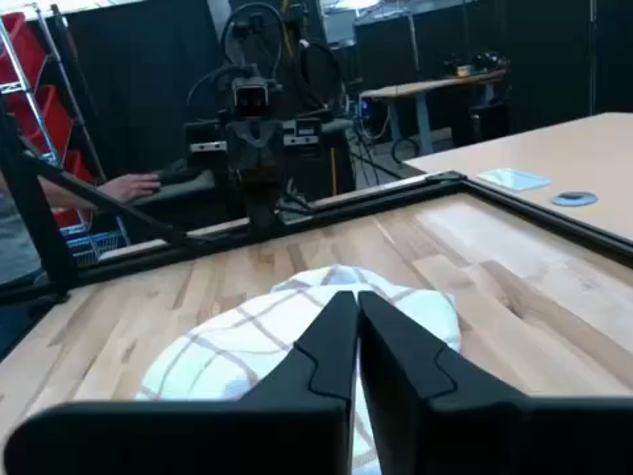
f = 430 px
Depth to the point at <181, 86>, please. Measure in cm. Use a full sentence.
The point at <181, 86> appears at a camera distance of 233.9 cm.

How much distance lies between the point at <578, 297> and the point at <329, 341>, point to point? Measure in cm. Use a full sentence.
The 3D distance between the point at <578, 297> and the point at <329, 341> comes to 43.1 cm.

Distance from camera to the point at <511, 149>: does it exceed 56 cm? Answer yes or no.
Yes.

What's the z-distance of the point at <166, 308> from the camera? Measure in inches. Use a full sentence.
Seen from the camera, the point at <166, 308> lies at a depth of 22.9 in.

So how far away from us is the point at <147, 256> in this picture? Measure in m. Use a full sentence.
The estimated depth of the point at <147, 256> from the camera is 0.757 m.

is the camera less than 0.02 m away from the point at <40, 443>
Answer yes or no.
No.

